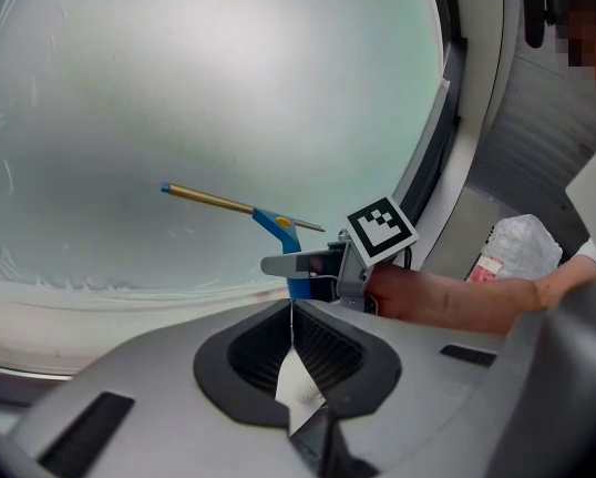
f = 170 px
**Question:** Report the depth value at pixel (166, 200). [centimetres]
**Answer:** The camera is 16.4 centimetres from pixel (166, 200).

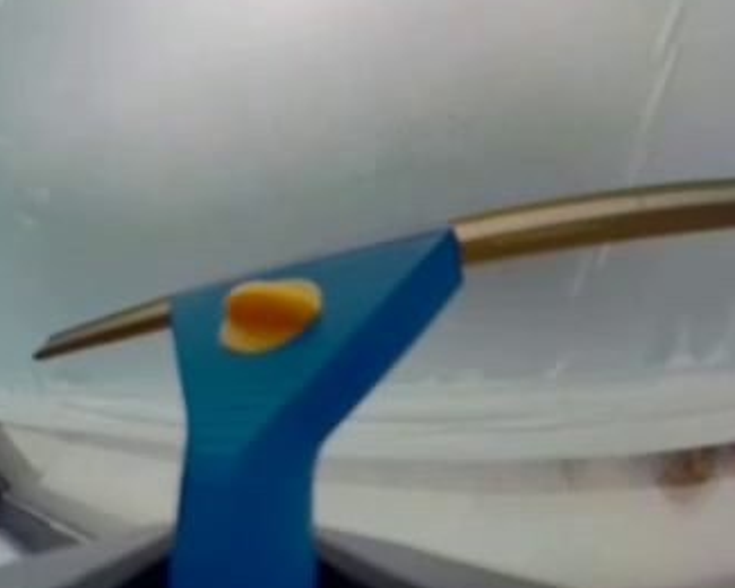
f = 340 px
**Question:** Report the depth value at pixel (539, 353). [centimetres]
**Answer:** The camera is 12.1 centimetres from pixel (539, 353).

